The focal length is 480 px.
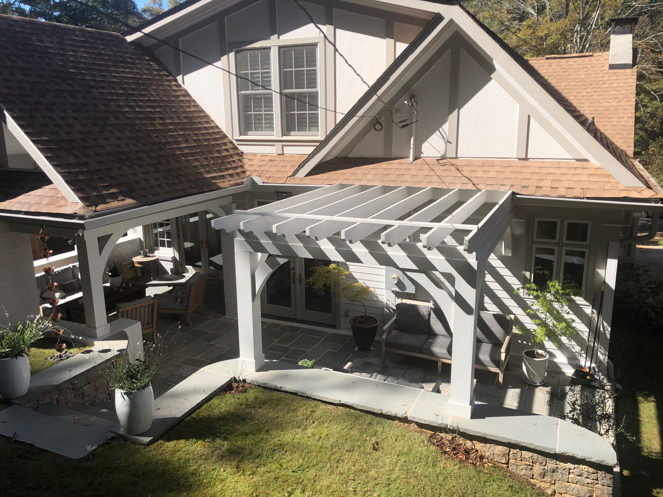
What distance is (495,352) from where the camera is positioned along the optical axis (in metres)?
8.47

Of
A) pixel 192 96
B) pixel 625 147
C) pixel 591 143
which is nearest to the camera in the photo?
pixel 591 143

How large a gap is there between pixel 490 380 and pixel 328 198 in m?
4.37

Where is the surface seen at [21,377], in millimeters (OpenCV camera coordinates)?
(-3895, 1623, 6074)

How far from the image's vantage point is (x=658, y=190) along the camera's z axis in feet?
24.1

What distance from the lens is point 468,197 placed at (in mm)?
8625

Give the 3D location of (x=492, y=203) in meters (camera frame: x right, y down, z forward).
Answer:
(2.88, -0.80, 8.69)

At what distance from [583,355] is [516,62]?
5.10 meters

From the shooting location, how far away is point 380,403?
5.88m

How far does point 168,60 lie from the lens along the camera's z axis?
11.2 metres

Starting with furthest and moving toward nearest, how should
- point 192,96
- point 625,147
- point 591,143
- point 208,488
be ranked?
point 192,96
point 625,147
point 591,143
point 208,488

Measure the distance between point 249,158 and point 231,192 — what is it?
146 cm

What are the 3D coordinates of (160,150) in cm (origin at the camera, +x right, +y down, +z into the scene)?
(-320, -183, 908)

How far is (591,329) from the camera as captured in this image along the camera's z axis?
834 centimetres

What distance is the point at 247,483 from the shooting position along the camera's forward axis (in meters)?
4.83

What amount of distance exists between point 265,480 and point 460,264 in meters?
3.04

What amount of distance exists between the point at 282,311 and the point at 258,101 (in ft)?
15.7

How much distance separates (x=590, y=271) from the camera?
26.8ft

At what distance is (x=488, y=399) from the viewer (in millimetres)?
7957

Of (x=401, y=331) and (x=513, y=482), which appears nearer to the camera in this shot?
(x=513, y=482)

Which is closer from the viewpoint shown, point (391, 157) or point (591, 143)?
point (591, 143)

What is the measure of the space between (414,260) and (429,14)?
5131 millimetres
